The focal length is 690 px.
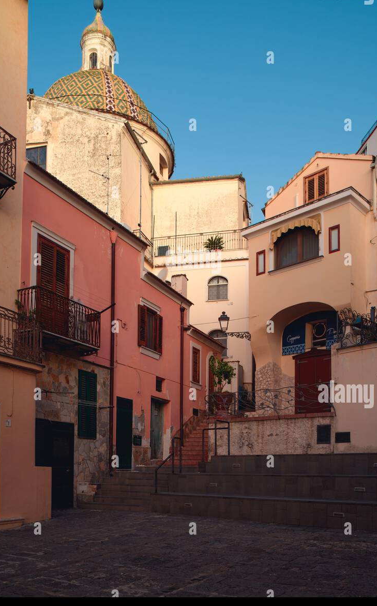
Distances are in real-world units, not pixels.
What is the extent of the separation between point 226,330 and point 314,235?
10.7 metres

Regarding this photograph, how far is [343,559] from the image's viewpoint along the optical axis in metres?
9.87

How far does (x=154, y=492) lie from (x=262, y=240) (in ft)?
39.0

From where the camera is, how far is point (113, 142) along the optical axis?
101 feet

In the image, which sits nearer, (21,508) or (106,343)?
(21,508)

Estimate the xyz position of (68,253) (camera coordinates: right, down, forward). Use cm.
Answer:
(-318, -132, 1835)

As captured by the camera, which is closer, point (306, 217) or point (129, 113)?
point (306, 217)

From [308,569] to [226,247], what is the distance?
1221 inches

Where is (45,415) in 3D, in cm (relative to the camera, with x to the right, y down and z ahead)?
(-339, 266, 1657)

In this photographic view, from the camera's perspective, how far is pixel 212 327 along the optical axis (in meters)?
34.7

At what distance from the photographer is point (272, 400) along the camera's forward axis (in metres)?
24.0

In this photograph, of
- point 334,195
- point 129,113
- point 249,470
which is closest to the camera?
point 249,470

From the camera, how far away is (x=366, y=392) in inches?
707

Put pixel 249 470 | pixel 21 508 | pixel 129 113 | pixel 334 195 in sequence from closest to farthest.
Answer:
pixel 21 508, pixel 249 470, pixel 334 195, pixel 129 113

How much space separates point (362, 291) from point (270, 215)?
662 cm

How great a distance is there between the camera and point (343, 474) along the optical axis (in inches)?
640

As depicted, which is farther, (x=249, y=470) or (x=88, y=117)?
(x=88, y=117)

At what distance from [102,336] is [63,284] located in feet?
8.79

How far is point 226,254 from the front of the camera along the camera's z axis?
117 feet

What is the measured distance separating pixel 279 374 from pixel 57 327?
10828mm

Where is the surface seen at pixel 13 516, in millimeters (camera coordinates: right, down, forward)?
(-3432, 4182, 13761)

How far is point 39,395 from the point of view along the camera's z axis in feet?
53.0

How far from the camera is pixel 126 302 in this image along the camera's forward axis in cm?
2201
